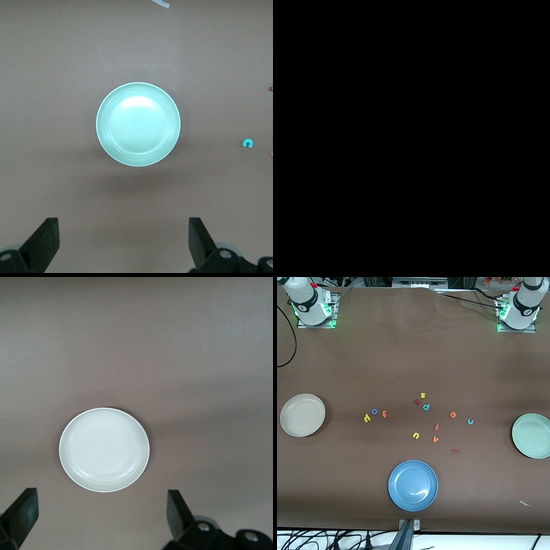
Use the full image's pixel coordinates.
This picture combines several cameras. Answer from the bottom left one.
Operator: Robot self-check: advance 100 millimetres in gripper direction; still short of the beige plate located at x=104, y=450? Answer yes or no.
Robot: yes
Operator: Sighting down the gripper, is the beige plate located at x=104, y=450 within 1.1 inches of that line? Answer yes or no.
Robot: no
